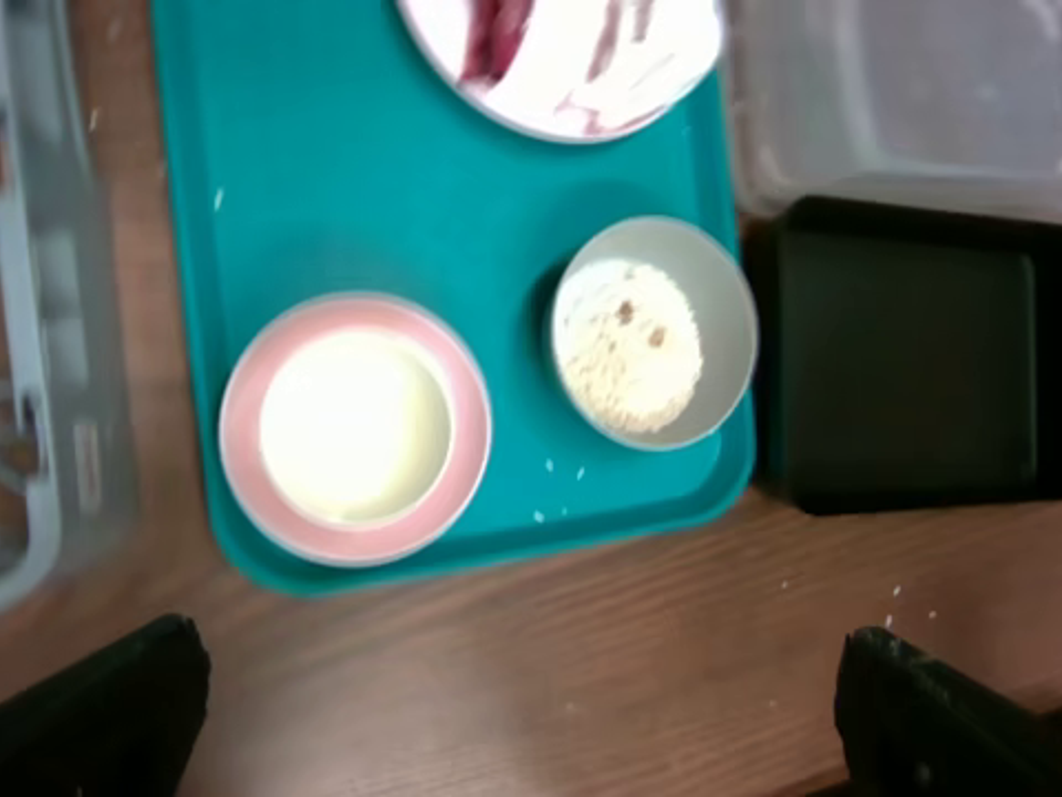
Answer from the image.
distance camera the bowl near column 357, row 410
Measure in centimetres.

34.8

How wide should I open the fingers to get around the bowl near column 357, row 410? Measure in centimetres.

11.9

